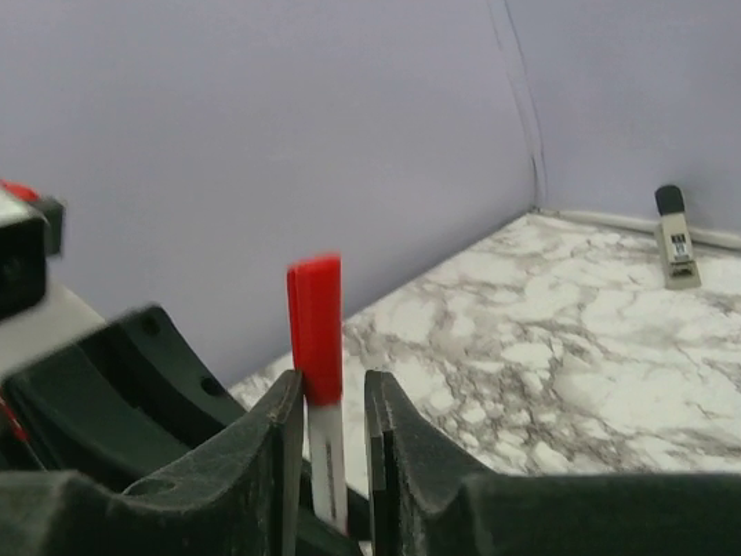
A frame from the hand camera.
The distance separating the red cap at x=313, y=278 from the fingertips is 31 mm.
